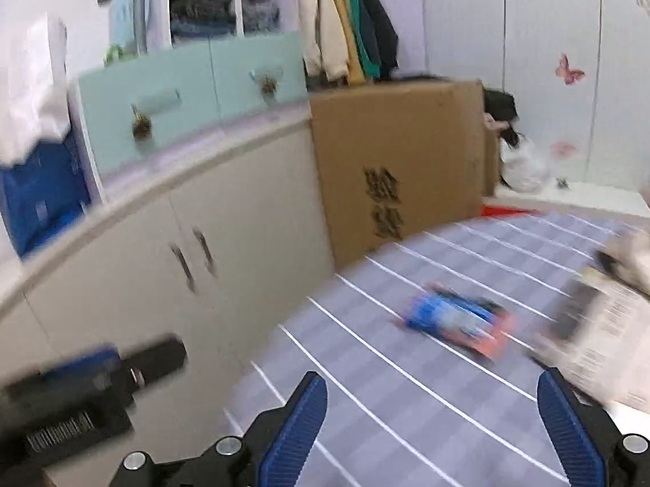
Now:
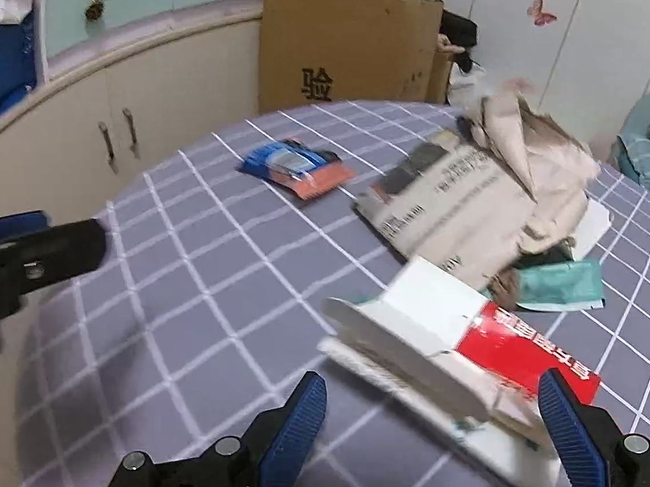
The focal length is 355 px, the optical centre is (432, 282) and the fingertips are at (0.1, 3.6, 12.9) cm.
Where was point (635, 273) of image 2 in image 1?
out of view
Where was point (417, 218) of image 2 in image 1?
[602, 366]
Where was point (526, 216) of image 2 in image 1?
out of view
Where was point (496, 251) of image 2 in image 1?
out of view
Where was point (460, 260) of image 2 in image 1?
[645, 397]
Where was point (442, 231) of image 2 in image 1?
[625, 375]
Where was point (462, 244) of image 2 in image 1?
[642, 383]
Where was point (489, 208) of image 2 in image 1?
out of view
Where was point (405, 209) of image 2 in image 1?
[586, 358]
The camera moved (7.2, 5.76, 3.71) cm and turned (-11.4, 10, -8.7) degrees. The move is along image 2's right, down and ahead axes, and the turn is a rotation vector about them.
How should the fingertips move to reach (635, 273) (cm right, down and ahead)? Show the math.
In image 1: out of view, so can't triangulate
Depth ≈ 23.2 cm
Right of the camera ≈ 15.1 cm
Down from the camera ≈ -0.7 cm
From the fingertips = (right, down, depth) - fingertips = (15.1, -0.7, 23.2) - (0.1, 3.6, 12.9) = (15.0, -4.3, 10.3) cm
Is that point where the fingertips would close? no
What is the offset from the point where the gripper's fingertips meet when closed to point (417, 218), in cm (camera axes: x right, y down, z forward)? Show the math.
In image 1: (602, 366)
Lens distortion: too large to triangulate
Depth ≈ 19.2 cm
Right of the camera = (x - centre x) × depth / focal length = (417 - 432) × 19.2 / 355 = -0.8 cm
Down from the camera = (y - centre y) × depth / focal length = (218 - 282) × 19.2 / 355 = -3.5 cm
From the fingertips = (right, down, depth) - fingertips = (-0.8, -3.5, 19.2) - (0.1, 3.6, 12.9) = (-0.9, -7.1, 6.3) cm
Is that point where the fingertips would close? no
